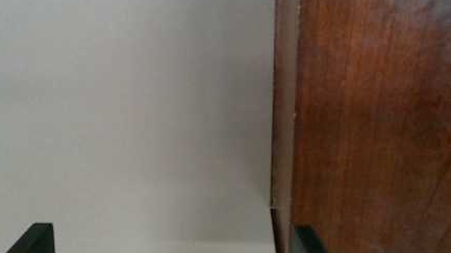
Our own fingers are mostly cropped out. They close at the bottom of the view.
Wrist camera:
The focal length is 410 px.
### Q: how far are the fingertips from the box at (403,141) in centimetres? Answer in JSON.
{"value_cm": 24.6}

